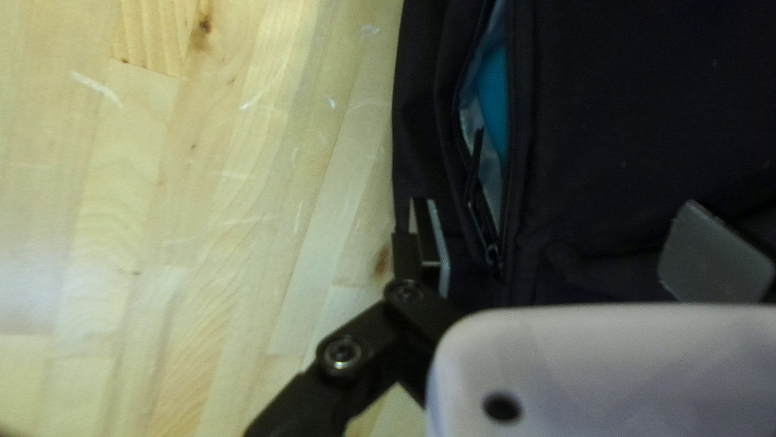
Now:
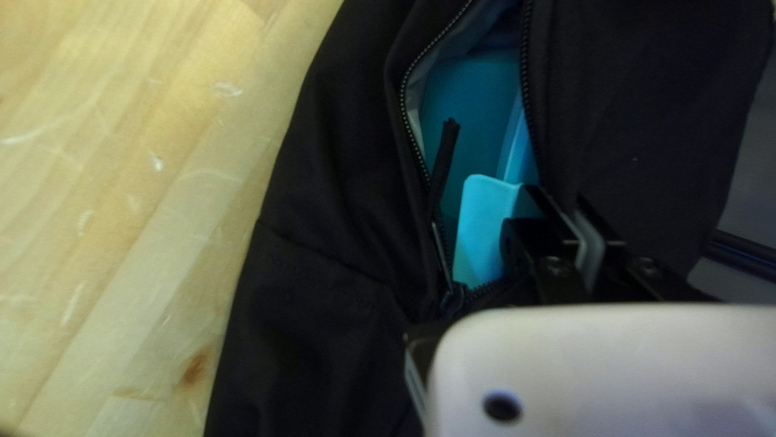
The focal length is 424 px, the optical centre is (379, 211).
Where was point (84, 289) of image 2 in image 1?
[303, 206]
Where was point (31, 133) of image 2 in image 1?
[254, 98]
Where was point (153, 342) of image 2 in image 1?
[351, 242]
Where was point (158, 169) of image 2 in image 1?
[333, 107]
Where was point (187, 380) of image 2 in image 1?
[378, 270]
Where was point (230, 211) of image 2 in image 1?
[387, 132]
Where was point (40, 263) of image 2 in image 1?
[274, 191]
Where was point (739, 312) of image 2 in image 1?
on the gripper
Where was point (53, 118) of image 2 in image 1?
[264, 84]
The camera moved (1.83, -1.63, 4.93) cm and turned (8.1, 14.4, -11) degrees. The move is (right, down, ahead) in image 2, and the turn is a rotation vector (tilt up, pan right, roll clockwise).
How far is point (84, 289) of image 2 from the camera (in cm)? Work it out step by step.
In image 1: (303, 206)
Lens distortion: small
With the camera's turn undone = (303, 206) rotated by (-8.1, -14.4, 11) degrees = (181, 242)
Shift in x = 181 - 84 = 97 px
Pixels from centre = 181 - 379 = -198 px
Depth = (focal length × move right - pixels from centre × move ahead) / shift = (424 × 1.83 - (-198) × 4.93) / 97 = (775.92 - (-976.14)) / 97 = 1752.06 / 97 = 18.1 cm
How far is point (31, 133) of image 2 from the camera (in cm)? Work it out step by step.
In image 1: (254, 98)
Lens distortion: small
With the camera's turn undone = (254, 98) rotated by (-8.1, -14.4, 11) degrees = (154, 118)
Shift in x = 154 - 31 = 123 px
Pixels from centre = 154 - 379 = -225 px
Depth = (focal length × move right - pixels from centre × move ahead) / shift = (424 × 1.83 - (-225) × 4.93) / 123 = (775.92 - (-1109.25)) / 123 = 1885.17 / 123 = 15.3 cm
